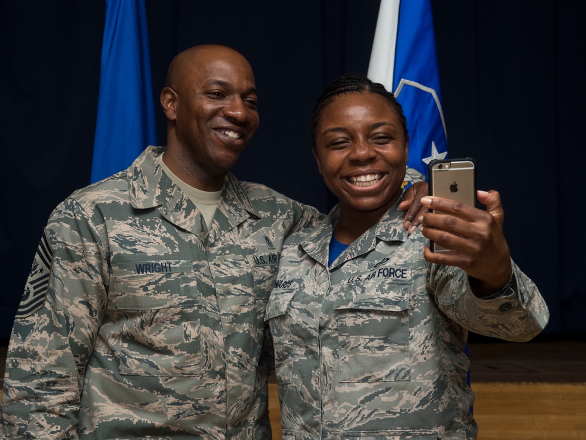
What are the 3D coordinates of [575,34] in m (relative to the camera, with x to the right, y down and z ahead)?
(1.44, -0.95, 3.30)

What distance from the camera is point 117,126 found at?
2221mm

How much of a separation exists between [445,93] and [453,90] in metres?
0.05

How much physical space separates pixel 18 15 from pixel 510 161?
102 inches

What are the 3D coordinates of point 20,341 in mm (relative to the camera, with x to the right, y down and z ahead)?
(-586, 261, 1380)

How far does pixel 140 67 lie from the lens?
230cm

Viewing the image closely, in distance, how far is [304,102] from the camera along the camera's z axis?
124 inches

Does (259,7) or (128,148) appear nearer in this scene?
(128,148)

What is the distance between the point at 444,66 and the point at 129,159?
178cm

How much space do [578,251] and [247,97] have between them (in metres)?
2.31

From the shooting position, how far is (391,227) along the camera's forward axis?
4.62 feet

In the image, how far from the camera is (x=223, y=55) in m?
1.64

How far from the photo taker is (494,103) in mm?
3287

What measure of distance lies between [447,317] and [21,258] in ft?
8.48

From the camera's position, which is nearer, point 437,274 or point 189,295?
point 437,274

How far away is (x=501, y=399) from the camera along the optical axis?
235cm

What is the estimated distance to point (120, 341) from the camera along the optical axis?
57.0 inches

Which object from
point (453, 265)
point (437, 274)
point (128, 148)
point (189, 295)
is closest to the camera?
point (453, 265)

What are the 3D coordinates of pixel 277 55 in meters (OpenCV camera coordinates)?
(-0.08, -0.81, 3.19)

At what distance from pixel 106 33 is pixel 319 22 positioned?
122 cm

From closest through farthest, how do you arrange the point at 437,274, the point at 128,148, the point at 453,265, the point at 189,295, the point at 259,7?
the point at 453,265 < the point at 437,274 < the point at 189,295 < the point at 128,148 < the point at 259,7

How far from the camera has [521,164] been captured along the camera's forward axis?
3276 mm

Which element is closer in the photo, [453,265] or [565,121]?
[453,265]
